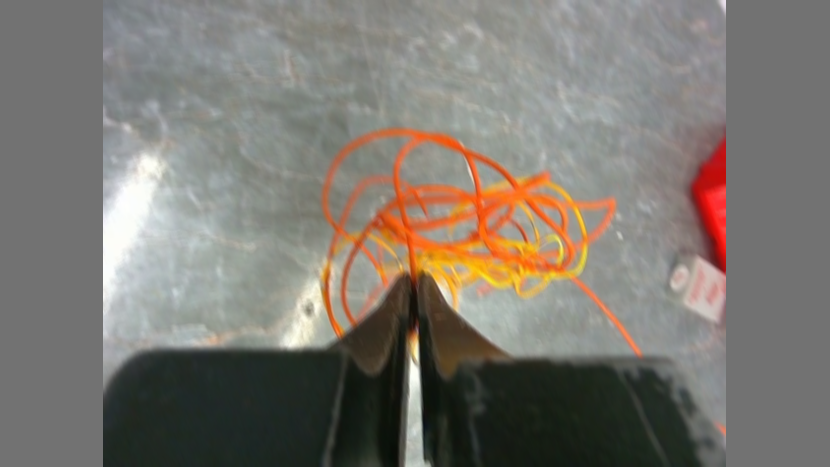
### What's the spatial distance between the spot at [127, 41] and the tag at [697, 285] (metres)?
0.643 meters

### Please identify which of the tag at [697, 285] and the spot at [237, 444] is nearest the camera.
the spot at [237, 444]

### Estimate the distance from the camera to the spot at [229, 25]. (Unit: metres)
0.239 meters

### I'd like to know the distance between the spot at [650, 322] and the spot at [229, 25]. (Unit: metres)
0.572 meters

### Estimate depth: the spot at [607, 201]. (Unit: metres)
0.438 meters

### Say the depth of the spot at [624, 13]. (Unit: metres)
0.415 meters

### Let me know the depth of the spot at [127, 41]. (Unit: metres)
0.217 meters

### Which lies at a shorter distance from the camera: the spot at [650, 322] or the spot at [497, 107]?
the spot at [497, 107]

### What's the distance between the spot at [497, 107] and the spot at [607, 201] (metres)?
0.189 meters

